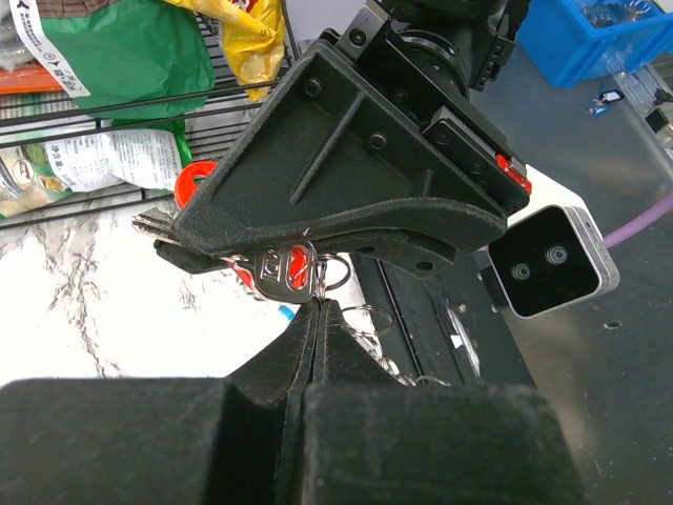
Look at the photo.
Please estimate how far the point at column 187, row 317 lies from the red-headed key at column 279, row 268. I need it in meters. Format: JSON
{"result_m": 0.401}
Checking: how far is the red-headed key at column 279, row 268 from my camera right now? I need it in meters. Format: JSON
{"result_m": 0.123}
In terms of distance from the camera, by what margin does the point at column 609, row 453 exceed the point at column 245, row 134? I need it in meters. Format: JSON
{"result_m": 0.338}
The point at column 187, row 317: less than 0.3m from camera? Format: JSON
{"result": false}
Estimate the real-world distance between the point at column 463, row 271 and the point at column 21, row 142. I need it in meters. Format: JSON
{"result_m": 0.511}
